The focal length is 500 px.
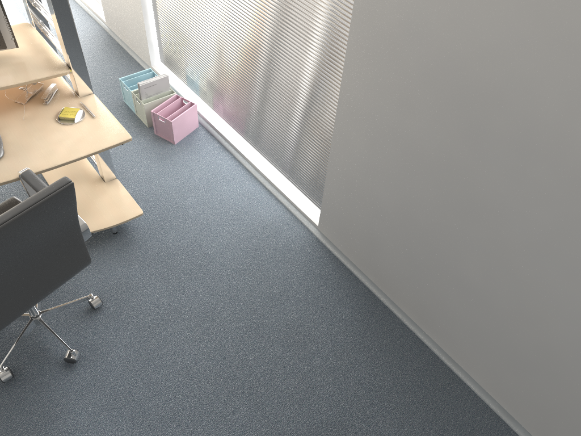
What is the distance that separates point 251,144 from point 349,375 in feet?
5.32

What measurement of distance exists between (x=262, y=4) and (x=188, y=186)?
1188 millimetres

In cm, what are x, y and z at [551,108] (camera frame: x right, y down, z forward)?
(78, -32, 150)

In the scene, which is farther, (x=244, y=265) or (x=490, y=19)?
(x=244, y=265)

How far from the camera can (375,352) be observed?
8.15 ft

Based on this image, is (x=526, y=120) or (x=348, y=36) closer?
(x=526, y=120)

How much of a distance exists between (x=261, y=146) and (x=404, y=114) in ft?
4.52

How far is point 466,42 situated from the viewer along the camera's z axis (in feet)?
5.33

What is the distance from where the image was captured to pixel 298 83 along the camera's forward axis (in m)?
2.58

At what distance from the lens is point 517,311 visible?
6.48ft

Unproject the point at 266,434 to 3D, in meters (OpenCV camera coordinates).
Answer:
(-0.10, 0.94, 2.20)

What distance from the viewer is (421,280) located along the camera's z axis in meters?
2.38

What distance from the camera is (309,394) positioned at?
2327 millimetres

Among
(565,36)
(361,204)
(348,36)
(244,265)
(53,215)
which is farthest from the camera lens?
(244,265)

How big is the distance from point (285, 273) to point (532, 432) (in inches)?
54.4

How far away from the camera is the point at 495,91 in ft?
5.32

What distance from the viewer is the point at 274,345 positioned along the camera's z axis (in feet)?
8.13

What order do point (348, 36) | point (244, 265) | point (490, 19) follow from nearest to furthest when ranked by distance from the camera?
point (490, 19)
point (348, 36)
point (244, 265)

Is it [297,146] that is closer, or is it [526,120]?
[526,120]

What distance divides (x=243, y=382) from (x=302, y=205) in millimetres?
1133

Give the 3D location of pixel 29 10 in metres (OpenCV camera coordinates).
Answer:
(-1.32, -1.05, 2.54)

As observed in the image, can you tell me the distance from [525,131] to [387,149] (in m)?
0.65

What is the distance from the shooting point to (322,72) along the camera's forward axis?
2.39m
